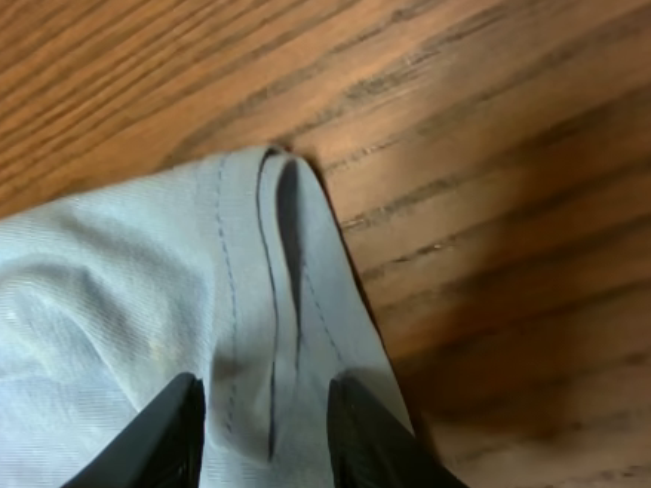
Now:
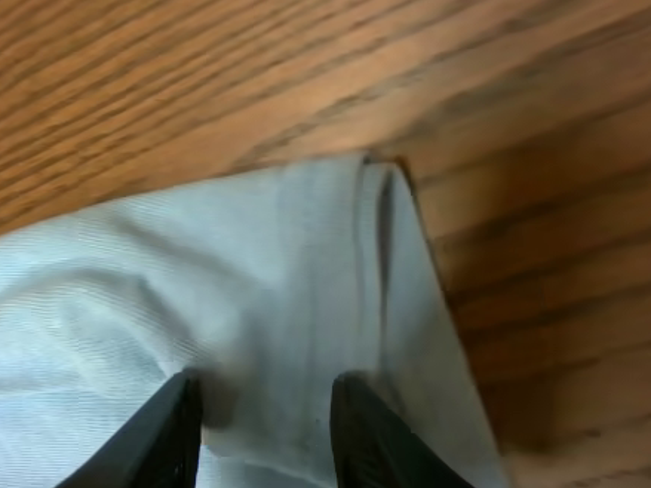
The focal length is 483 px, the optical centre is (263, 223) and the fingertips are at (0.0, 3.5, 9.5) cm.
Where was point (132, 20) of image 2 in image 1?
[68, 28]
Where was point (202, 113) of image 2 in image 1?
[133, 112]
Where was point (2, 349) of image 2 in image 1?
out of view
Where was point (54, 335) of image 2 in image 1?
[12, 326]
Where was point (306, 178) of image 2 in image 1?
[216, 172]
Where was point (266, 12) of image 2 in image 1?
[184, 14]
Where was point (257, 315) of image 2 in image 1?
[185, 302]
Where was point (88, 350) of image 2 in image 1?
[41, 339]
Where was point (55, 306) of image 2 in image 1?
[10, 299]
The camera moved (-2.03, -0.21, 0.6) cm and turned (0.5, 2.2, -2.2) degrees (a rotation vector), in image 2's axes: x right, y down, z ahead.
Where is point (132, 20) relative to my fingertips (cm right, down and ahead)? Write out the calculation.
Same point in image 1: (68, 28)
Lens distortion: small
Corrected for the turn = (68, 28) rotated by (-0.5, -2.2, 2.2) degrees = (55, 22)
Shift in x = 55 - 132 = -77 px
Pixels from centre = 55 - 263 = -208 px
Depth = (focal length * move right - pixels from centre * move ahead) / shift = (483 * (-2.03) - (-208) * 0.6) / (-77) = (-980.49 - (-124.8)) / (-77) = -855.69 / (-77) = 11.1 cm
Right of the camera = (x - centre x) * depth / focal length = (132 - 263) * 11.1 / 483 = -3.0 cm
Down from the camera = (y - centre y) * depth / focal length = (20 - 223) * 11.1 / 483 = -4.7 cm
Offset = (right, down, depth) - fingertips = (-3.0, -4.7, 11.1) - (0.0, 3.5, 9.5) = (-3.0, -8.2, 1.6) cm
Would closing now pinch that exact spot? no
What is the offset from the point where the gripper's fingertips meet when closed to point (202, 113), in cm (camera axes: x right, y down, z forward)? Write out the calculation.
Same point in image 1: (133, 112)
Lens distortion: small
Corrected for the turn = (133, 112) rotated by (-0.5, -2.2, 2.2) degrees = (118, 110)
Shift in x = 118 - 202 = -84 px
Pixels from centre = 118 - 263 = -145 px
Depth = (focal length * move right - pixels from centre * move ahead) / shift = (483 * (-2.03) - (-145) * 0.6) / (-84) = (-980.49 - (-87)) / (-84) = -893.49 / (-84) = 10.6 cm
Right of the camera = (x - centre x) * depth / focal length = (202 - 263) * 10.6 / 483 = -1.3 cm
Down from the camera = (y - centre y) * depth / focal length = (113 - 223) * 10.6 / 483 = -2.4 cm
Offset = (right, down, depth) - fingertips = (-1.3, -2.4, 10.6) - (0.0, 3.5, 9.5) = (-1.3, -5.9, 1.1) cm
Would closing now pinch that exact spot? no
